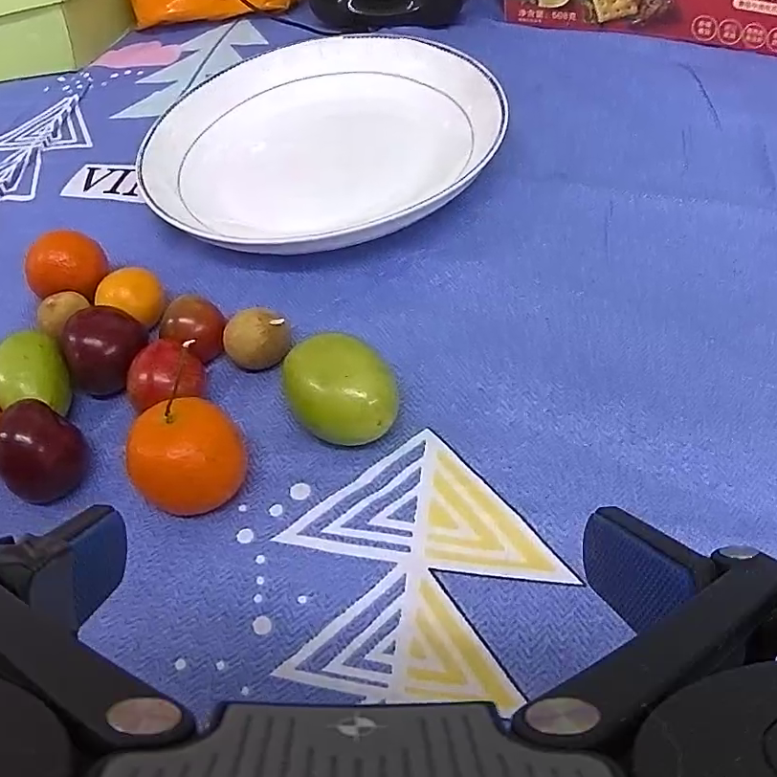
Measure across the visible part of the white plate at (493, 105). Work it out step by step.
True size: about 19.8 cm
Edges: (143, 198), (503, 91)
Size in the image = sqrt((503 - 143)^2 + (198 - 91)^2) = 376 px
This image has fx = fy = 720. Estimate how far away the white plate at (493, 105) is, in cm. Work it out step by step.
Depth = focal length * true size / size in the image = 720 * 19.8 / 376 = 37.9 cm
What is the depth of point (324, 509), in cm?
22.9
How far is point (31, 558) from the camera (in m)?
0.091
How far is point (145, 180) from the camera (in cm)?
35.8
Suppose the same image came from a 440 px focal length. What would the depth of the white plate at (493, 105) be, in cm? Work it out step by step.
Depth = focal length * true size / size in the image = 440 * 19.8 / 376 = 23.2 cm
